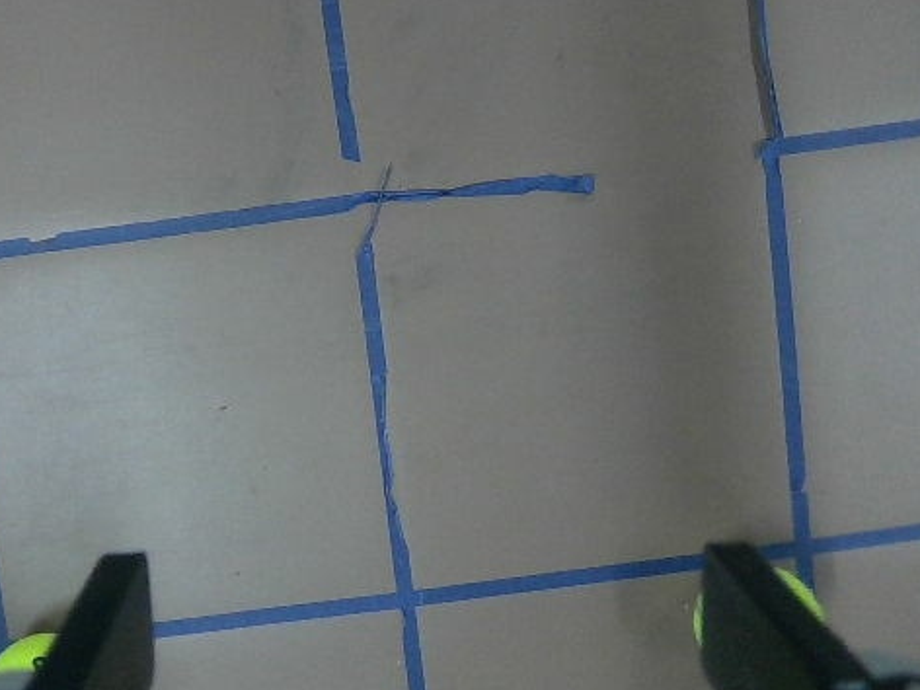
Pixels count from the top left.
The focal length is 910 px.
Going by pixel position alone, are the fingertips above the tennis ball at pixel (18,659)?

yes

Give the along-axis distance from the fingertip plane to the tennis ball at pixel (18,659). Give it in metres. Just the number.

0.319

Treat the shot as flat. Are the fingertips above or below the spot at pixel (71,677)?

above

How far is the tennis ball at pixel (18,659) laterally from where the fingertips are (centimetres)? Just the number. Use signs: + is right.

-20.1

